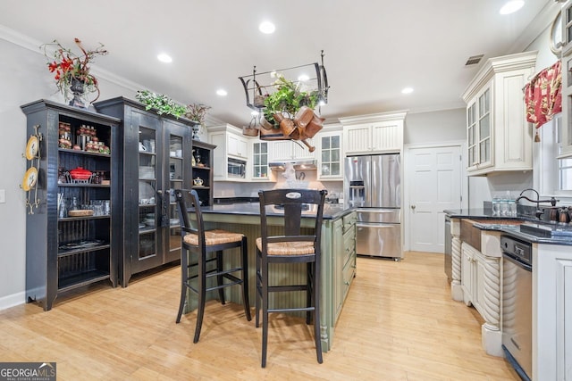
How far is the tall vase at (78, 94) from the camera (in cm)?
270.9
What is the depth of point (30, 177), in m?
2.383
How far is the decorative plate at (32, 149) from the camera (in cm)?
237.9
